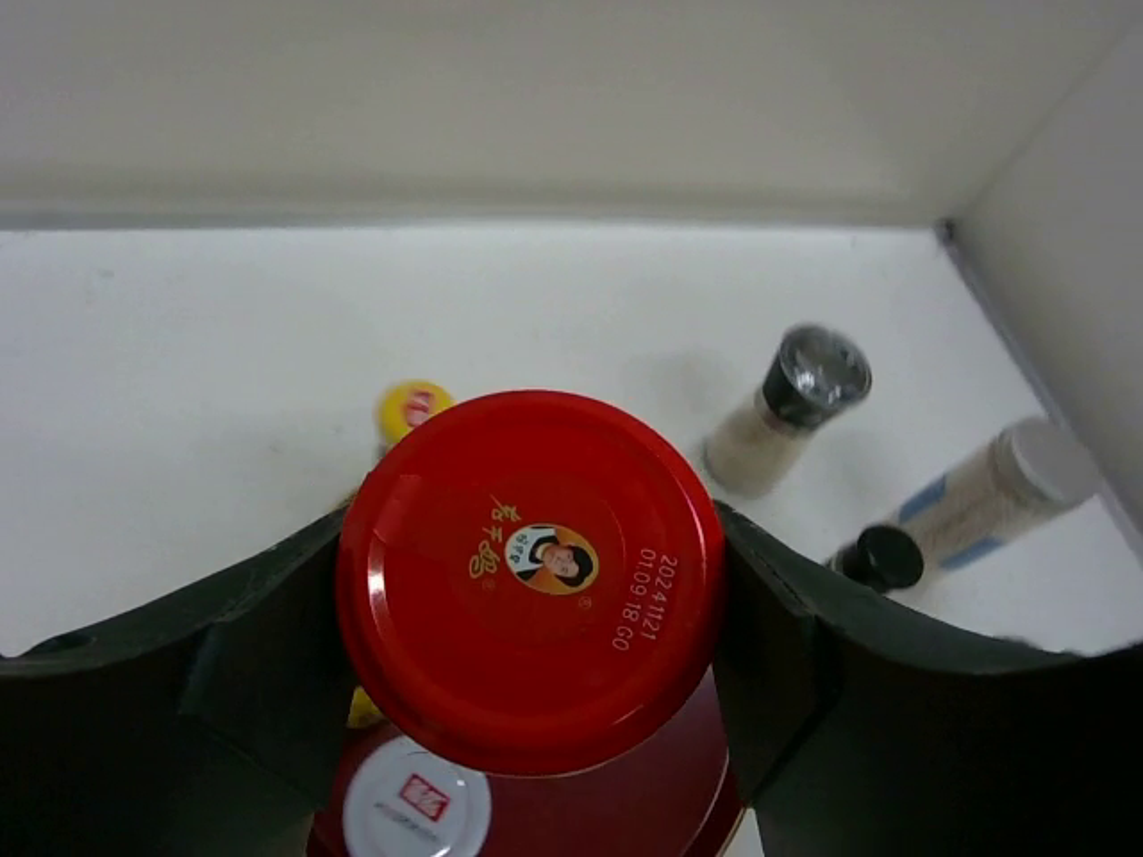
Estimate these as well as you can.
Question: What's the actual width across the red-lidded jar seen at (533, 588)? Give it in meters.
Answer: Something like 0.063 meters.

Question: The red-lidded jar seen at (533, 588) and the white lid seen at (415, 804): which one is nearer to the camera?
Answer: The red-lidded jar is nearer the lens.

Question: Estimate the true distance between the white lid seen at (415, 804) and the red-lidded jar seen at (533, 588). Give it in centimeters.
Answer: ~23.6 centimeters

